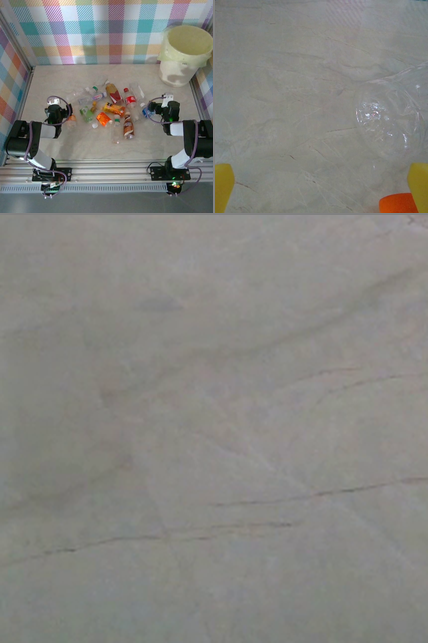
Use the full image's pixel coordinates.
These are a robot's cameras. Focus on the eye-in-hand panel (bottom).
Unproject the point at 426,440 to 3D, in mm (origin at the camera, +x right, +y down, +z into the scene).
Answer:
(52, 3, 188)

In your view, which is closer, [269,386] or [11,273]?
[269,386]

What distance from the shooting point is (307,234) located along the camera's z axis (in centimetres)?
23.7

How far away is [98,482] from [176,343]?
46 millimetres

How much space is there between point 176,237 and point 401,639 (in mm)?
142

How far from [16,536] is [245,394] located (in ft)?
0.214

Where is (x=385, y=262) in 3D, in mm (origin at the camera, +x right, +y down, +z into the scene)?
(51, -49, 224)

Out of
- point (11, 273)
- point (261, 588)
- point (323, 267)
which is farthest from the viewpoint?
point (11, 273)

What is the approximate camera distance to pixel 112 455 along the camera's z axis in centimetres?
20.4

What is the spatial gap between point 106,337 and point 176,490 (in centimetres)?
5.7

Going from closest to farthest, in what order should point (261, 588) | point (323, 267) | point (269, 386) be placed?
1. point (261, 588)
2. point (269, 386)
3. point (323, 267)

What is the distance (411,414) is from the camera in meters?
0.193

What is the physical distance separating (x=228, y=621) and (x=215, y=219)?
0.131m

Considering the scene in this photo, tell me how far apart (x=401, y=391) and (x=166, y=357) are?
6.5 cm

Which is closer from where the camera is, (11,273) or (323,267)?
(323,267)

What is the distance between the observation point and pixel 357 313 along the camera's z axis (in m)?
0.215

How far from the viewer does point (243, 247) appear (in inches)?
9.39

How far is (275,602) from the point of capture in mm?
174

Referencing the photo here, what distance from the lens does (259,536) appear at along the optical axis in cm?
18.3

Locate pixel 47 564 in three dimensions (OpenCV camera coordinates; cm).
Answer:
(-3.8, 3.1, 19.0)

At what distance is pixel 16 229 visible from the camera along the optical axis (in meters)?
0.263

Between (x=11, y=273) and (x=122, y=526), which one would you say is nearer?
(x=122, y=526)

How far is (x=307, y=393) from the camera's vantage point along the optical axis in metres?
0.203
